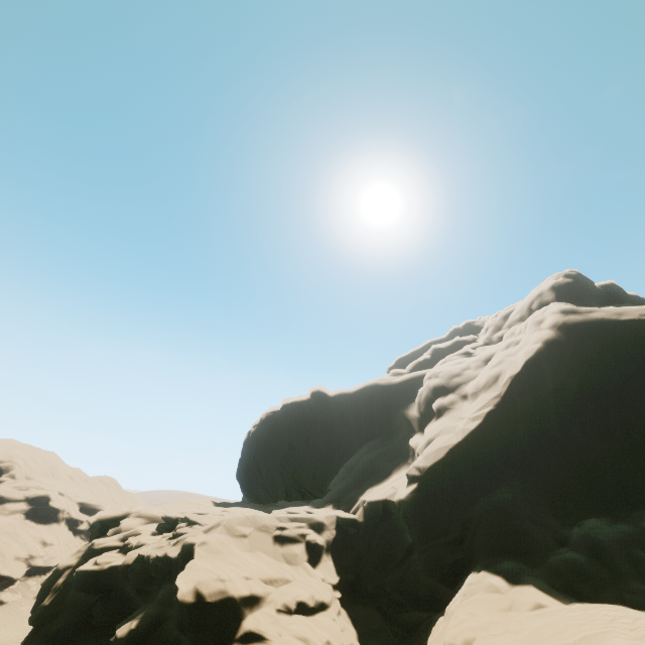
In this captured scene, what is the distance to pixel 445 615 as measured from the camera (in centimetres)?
1098

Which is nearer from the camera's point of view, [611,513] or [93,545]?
[611,513]

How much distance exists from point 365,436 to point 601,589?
2321 cm

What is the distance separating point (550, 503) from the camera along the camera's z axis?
1562cm

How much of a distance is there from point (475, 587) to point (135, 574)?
15.3 metres

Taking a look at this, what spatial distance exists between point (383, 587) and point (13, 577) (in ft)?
213

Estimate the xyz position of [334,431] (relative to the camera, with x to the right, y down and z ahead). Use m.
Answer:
(1.30, 12.27, 36.19)

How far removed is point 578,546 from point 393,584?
8094mm

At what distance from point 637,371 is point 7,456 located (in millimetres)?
102343

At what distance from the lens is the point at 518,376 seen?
65.0ft

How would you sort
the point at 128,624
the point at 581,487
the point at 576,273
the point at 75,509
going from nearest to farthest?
the point at 128,624 < the point at 581,487 < the point at 576,273 < the point at 75,509

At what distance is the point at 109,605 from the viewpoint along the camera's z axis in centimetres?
1723

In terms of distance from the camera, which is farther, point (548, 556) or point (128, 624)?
point (548, 556)

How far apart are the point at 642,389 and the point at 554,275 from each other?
21985mm

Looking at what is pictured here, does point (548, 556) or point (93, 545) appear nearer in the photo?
point (548, 556)

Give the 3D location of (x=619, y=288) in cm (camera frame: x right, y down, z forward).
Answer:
(3408, -388, 3703)

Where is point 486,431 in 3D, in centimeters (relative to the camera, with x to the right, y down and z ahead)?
(927, 619, 1825)

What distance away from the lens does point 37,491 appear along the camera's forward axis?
207 ft

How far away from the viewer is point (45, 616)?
17719 mm

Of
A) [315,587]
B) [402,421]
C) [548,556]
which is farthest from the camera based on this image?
[402,421]

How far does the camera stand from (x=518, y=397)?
63.0 ft

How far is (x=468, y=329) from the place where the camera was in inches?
1804

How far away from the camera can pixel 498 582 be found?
1151 centimetres
